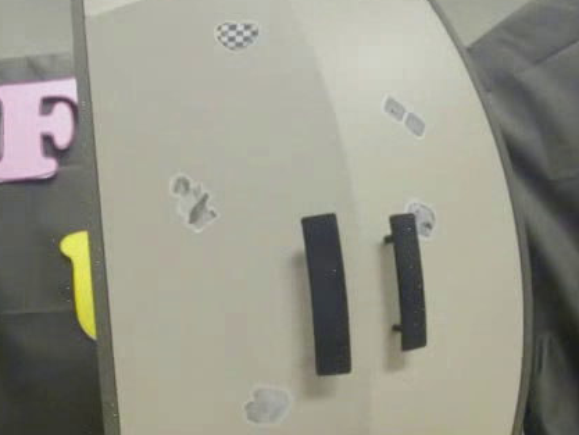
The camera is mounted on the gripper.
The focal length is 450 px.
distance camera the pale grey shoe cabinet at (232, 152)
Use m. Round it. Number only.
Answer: 0.44
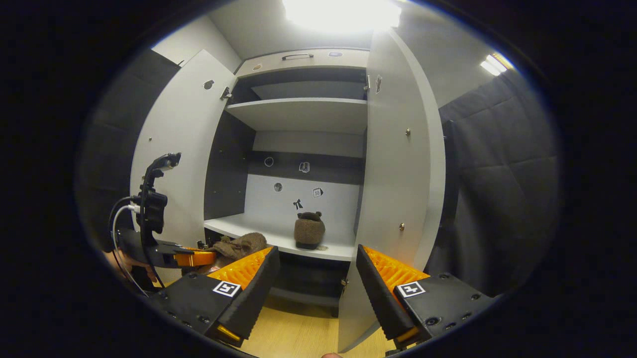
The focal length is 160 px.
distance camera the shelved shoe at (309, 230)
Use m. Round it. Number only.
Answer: 0.39
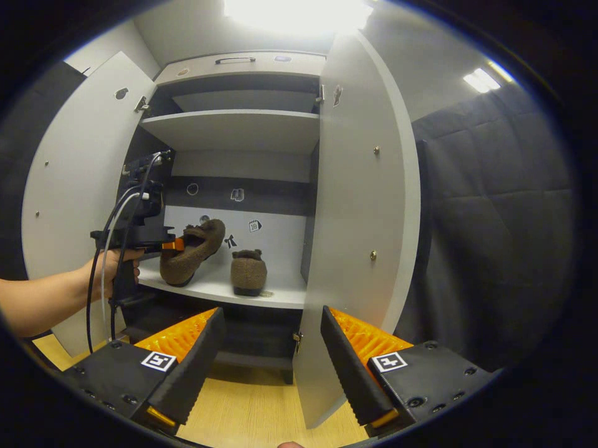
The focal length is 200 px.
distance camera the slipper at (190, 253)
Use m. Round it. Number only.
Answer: 0.38
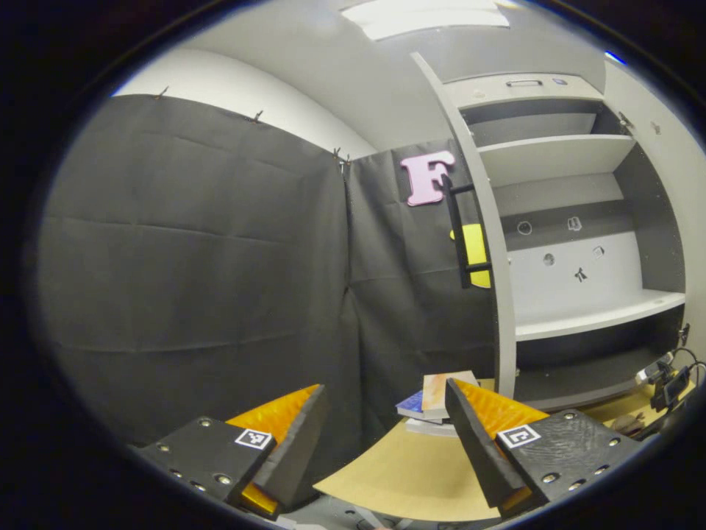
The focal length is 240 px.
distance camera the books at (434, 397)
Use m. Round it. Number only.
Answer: 0.59
